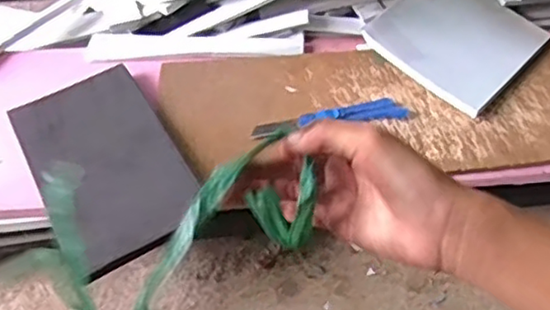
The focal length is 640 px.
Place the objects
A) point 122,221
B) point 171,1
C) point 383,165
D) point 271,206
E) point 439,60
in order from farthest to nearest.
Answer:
point 171,1 → point 439,60 → point 122,221 → point 271,206 → point 383,165

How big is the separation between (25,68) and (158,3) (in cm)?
19.3

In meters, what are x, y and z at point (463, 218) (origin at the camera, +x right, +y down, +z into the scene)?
(0.096, 0.032, 0.316)

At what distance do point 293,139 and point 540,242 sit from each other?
0.14 m

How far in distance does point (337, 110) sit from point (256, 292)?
24.3 cm

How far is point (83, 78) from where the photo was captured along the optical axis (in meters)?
0.89

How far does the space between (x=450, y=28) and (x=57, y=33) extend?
547 mm

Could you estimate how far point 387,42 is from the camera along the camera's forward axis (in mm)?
813

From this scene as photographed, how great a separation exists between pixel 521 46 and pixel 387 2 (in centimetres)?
19.7

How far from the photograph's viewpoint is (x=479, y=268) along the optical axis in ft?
1.05

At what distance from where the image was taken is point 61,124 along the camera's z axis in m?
0.83

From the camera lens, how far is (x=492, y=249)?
313 mm

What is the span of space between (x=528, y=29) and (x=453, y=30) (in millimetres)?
103

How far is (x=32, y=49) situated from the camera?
3.044 feet

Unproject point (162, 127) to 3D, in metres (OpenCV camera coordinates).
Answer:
(-0.132, -0.033, 0.810)

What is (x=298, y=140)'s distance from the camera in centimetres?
36.0

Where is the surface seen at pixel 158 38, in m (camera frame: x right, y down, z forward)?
(-0.153, -0.158, 0.910)

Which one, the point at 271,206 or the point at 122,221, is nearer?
the point at 271,206

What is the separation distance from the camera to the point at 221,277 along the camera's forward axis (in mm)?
784

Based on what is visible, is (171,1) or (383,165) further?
(171,1)

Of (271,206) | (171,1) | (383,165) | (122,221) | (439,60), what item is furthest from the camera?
(171,1)

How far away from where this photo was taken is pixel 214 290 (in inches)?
30.52

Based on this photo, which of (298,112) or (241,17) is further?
(241,17)
